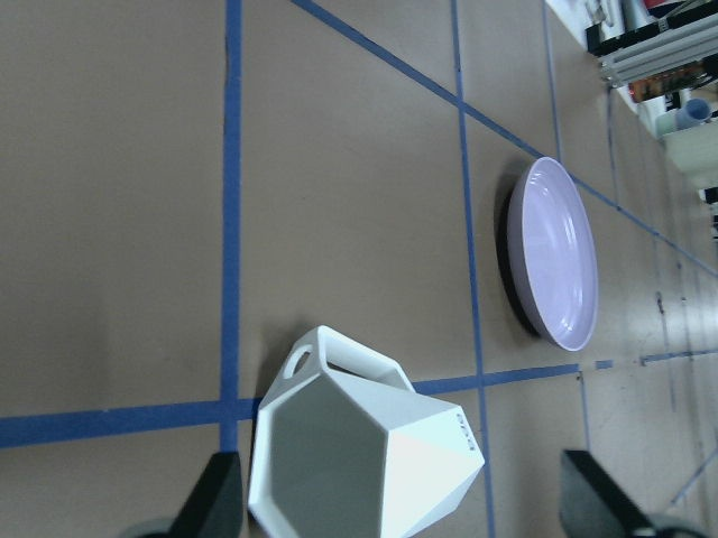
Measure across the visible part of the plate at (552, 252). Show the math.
Actual size ≈ 19.1 cm
Edge pixels: (539, 158), (563, 348)
Size in the image = √((563 - 539)² + (348 - 158)²) = 192 px
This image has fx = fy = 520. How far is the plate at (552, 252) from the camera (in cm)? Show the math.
Depth = focal length × actual size / size in the image = 520 × 19.1 / 192 = 51.7 cm
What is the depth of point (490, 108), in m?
0.51
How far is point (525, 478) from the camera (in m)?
0.46
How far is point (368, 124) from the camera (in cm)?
35.1
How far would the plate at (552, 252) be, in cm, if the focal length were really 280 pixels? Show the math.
Depth = focal length × actual size / size in the image = 280 × 19.1 / 192 = 27.9 cm
